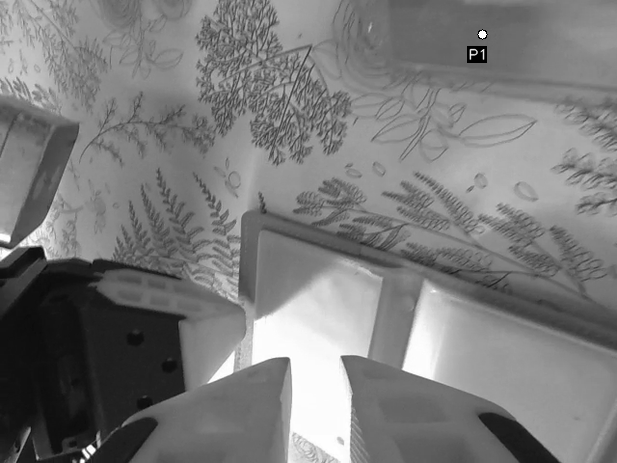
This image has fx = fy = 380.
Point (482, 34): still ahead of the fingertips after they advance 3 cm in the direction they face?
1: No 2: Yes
2
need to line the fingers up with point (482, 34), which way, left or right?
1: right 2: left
1
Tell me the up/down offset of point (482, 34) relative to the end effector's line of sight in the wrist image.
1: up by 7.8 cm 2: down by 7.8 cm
1
